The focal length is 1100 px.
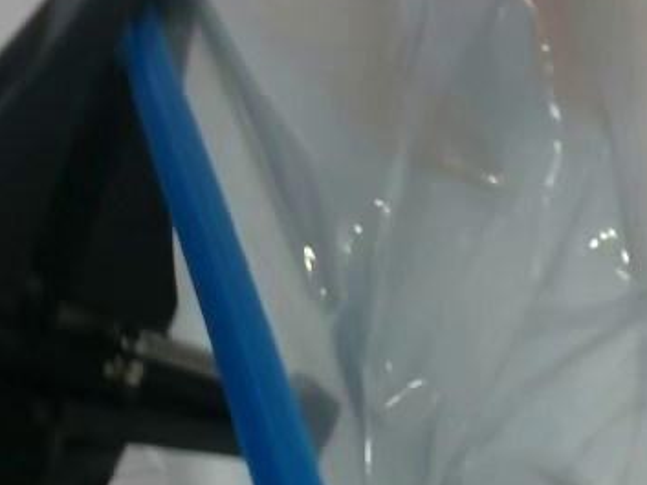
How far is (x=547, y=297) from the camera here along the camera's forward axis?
29.0cm

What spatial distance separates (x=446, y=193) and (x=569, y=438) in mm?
86

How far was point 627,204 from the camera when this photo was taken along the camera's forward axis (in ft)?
0.866

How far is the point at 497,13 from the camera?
306 mm

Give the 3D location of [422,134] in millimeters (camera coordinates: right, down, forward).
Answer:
(31, -34, 345)

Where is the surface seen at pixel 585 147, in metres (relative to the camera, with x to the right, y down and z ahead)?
(0.066, -0.024, 0.278)

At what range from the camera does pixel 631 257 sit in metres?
0.264

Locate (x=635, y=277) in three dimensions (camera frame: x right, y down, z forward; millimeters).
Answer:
(75, 8, 263)

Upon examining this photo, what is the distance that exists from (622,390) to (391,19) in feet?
0.495

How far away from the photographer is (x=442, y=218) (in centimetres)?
33.3

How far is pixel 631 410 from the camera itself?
10.54 inches

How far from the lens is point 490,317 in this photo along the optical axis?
312 mm

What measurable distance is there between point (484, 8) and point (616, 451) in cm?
12.7

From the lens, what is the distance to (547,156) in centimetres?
28.9

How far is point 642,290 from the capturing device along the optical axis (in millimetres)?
261

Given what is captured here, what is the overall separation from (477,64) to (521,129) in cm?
2.8

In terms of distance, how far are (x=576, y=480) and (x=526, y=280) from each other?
55 millimetres
